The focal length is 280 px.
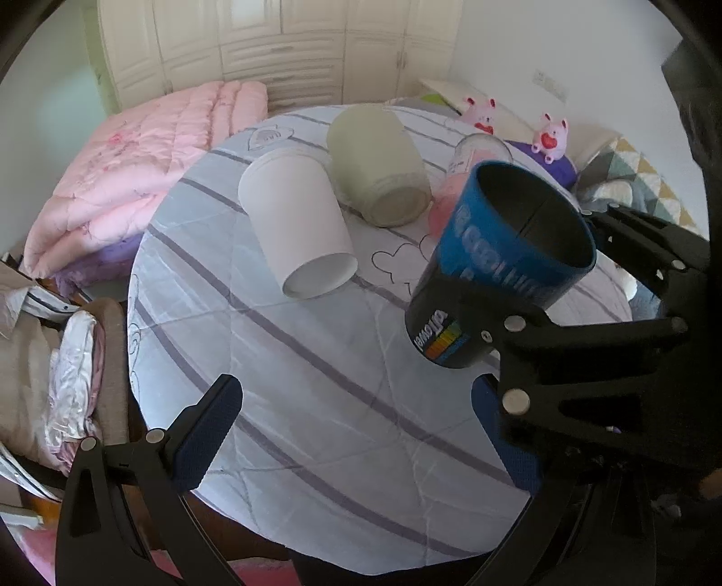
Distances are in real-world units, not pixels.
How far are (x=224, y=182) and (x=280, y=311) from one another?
0.172 m

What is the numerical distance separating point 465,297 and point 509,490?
5.51 inches

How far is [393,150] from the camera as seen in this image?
198mm

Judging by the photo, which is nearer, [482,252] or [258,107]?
[482,252]

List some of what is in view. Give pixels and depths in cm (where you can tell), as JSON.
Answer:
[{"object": "pink glass", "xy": [455, 180]}, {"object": "blue cup", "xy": [501, 266], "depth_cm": 9.0}, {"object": "white paper cup", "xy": [298, 230], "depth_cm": 16.0}, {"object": "pale green cup", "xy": [380, 167], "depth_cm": 19.2}, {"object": "round table", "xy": [315, 405], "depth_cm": 15.3}]

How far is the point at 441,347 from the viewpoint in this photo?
5.73 inches

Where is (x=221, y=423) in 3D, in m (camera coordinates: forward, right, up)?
(0.086, -0.049, -0.046)

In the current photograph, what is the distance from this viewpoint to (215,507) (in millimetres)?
115

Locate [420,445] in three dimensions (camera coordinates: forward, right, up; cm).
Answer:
(14.4, 3.8, -8.8)

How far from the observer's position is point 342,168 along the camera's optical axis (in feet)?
0.708

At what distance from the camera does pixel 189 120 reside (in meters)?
0.697

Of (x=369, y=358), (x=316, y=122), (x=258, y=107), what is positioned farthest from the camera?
(x=258, y=107)

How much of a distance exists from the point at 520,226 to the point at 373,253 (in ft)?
0.380

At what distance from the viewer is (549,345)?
6.5 cm

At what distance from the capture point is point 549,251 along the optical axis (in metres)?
0.116

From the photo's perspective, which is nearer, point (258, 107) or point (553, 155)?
point (553, 155)

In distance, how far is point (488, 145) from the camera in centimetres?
21.7

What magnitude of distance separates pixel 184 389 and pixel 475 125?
73.7cm
